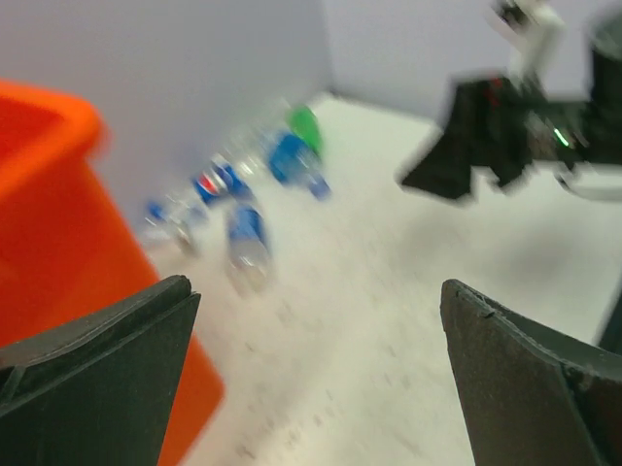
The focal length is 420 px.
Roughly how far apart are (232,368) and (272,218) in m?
0.279

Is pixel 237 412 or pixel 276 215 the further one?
pixel 276 215

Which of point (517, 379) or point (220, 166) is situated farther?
point (220, 166)

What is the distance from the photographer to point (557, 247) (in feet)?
1.922

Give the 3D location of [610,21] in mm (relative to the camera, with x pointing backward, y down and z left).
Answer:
(-247, -129, -183)

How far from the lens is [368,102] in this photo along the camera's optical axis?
101.0 centimetres

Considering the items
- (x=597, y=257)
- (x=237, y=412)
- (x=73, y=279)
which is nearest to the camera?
(x=73, y=279)

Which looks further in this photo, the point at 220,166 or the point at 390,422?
the point at 220,166

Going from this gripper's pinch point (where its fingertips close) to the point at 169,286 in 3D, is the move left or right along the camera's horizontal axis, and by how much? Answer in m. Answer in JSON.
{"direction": "left", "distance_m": 0.045}

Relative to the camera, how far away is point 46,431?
7.5 cm

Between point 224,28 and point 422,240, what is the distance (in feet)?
1.702

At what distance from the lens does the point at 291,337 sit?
56.7cm

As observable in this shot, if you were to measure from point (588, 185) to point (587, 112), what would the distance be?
43.5 cm

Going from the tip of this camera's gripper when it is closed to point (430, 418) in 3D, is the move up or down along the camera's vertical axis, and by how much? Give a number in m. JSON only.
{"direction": "down", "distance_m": 0.189}

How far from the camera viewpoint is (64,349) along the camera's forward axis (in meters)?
0.083

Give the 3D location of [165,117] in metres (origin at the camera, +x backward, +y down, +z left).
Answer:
(-0.750, -0.202, 0.254)

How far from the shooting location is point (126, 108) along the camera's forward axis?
2.272 ft

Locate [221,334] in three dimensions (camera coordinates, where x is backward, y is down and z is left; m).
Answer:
(-0.593, 0.142, 0.125)

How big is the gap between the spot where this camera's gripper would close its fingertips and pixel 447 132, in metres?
0.242

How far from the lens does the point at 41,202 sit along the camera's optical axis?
0.259 meters

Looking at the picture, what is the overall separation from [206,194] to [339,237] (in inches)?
10.46

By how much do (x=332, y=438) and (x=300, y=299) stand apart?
0.657 ft

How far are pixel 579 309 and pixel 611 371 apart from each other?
1.770 feet

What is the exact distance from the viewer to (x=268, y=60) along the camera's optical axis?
86.8 centimetres

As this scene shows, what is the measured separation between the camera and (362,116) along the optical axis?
922mm

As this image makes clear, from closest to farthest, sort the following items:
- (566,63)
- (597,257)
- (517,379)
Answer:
(517,379), (597,257), (566,63)

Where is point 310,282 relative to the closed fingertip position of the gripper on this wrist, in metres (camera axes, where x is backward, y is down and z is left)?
(-0.478, 0.056, 0.001)
